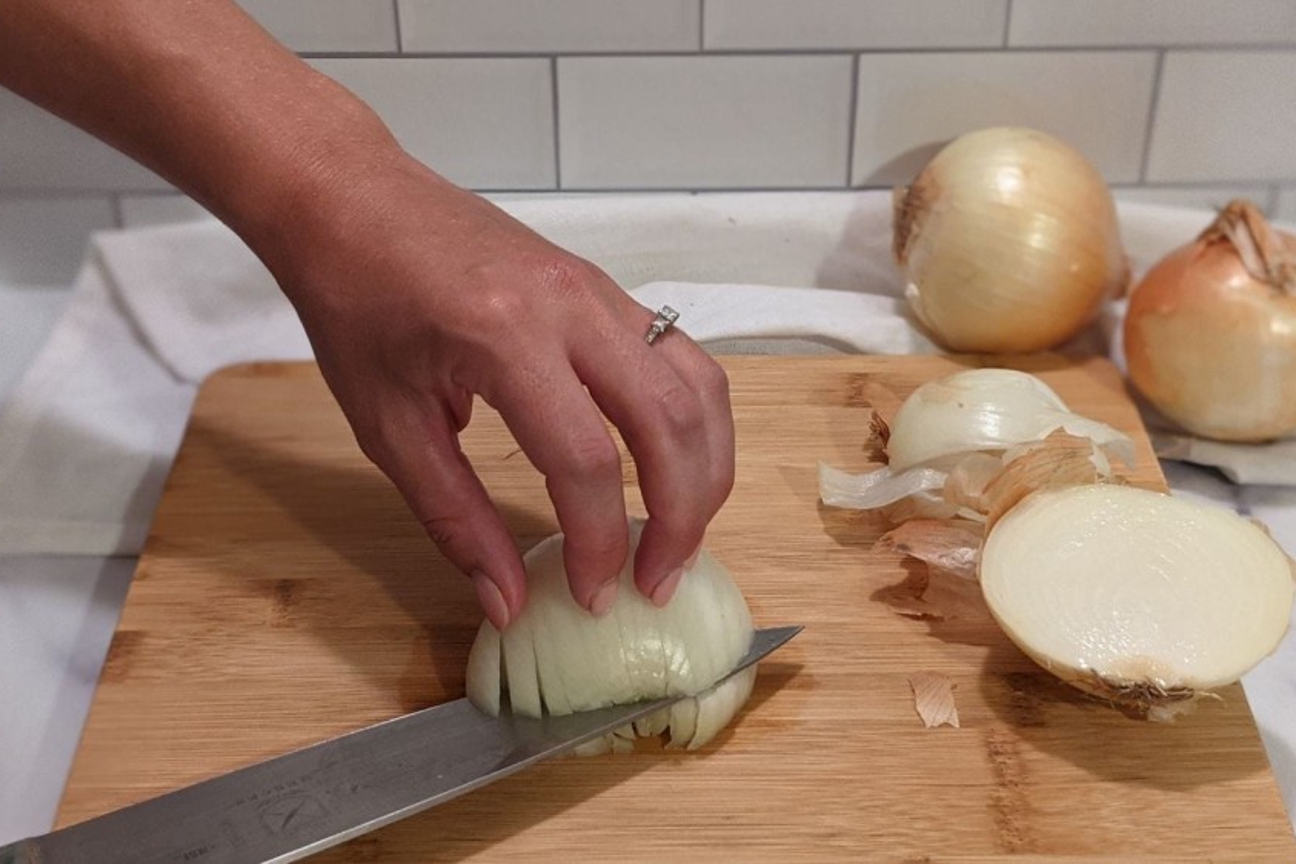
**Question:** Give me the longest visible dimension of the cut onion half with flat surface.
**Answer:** 9.3 cm

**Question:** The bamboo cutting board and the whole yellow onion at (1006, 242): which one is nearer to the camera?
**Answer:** the bamboo cutting board

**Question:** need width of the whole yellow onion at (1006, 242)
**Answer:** 8.3 cm

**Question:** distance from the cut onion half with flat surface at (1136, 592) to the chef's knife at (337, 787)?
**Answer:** 24.2 cm

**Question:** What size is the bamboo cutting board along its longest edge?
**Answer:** 35.4 cm

